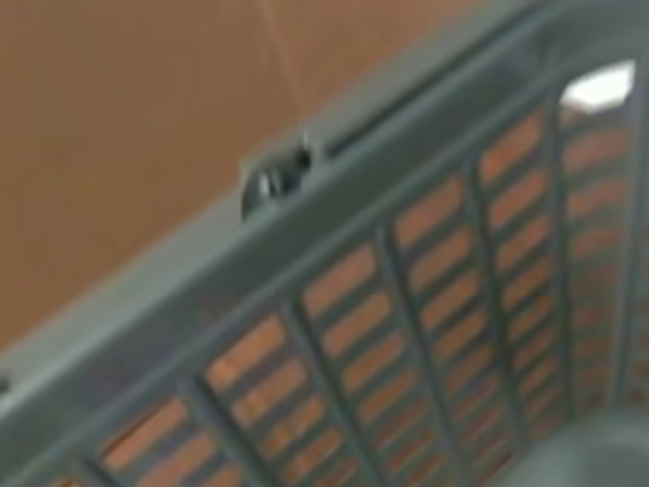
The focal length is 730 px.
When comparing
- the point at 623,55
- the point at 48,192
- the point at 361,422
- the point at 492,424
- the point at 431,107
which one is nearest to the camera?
the point at 431,107

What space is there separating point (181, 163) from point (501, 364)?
20.8 cm

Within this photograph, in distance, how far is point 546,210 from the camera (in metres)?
0.258

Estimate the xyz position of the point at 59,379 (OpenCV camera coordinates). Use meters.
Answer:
(-0.062, 0.032, 0.171)

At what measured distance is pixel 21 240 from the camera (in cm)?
36.9

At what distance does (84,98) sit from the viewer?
356mm

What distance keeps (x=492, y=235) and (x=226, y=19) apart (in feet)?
0.680

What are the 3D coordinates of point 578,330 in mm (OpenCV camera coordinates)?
(112, 38, 323)

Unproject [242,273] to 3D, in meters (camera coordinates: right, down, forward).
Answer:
(-0.021, 0.008, 0.187)

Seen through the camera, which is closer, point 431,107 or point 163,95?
point 431,107

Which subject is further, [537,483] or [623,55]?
[537,483]

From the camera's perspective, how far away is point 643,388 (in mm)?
355

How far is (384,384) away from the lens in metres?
0.255

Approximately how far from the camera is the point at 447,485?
33.0 centimetres

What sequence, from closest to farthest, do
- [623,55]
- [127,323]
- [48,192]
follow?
[127,323], [623,55], [48,192]

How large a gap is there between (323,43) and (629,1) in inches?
9.52

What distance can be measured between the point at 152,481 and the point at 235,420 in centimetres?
2.9

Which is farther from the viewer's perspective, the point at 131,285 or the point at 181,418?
the point at 181,418

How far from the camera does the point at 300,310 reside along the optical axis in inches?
8.19

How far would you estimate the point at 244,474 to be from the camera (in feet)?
0.772

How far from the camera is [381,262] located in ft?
0.717

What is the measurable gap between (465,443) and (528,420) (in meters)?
0.045

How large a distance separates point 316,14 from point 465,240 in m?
0.225
